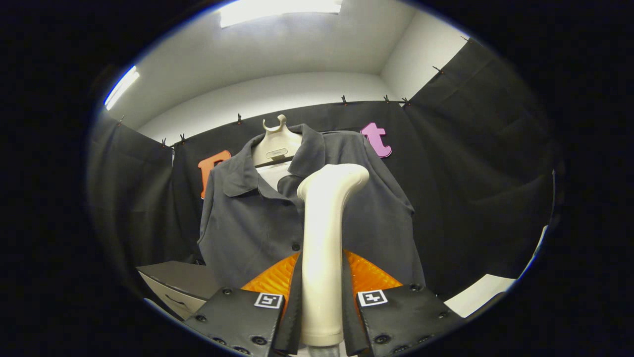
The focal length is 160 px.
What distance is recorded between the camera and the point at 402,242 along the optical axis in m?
0.247

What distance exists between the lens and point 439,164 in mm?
971

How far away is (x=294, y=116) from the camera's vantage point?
43.79 inches

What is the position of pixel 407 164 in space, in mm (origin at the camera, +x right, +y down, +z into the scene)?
(622, -166, 1038)

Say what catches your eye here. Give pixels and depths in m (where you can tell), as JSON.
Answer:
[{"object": "cream plastic hanger", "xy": [277, 143]}, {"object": "cream plastic garment steamer", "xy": [324, 247], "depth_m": 0.108}, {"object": "dark grey short-sleeved collared shirt", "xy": [257, 223], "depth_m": 0.294}, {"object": "grey box", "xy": [179, 284]}]

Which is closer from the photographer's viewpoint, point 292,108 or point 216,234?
point 216,234

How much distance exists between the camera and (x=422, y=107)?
1064 millimetres

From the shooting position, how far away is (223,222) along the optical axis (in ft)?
0.975

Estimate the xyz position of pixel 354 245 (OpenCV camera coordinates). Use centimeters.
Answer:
(6.1, 12.7, 27.6)

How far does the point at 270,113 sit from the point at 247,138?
0.310m

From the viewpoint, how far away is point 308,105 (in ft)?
3.827

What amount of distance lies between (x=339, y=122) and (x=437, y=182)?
0.911 m

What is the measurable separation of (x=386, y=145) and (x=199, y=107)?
2.616 metres

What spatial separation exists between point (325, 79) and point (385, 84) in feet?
3.491

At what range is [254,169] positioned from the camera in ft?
1.057

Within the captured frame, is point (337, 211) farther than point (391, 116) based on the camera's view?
No

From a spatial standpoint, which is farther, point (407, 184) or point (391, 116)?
point (391, 116)

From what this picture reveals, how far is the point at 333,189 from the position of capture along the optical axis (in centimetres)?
14.3
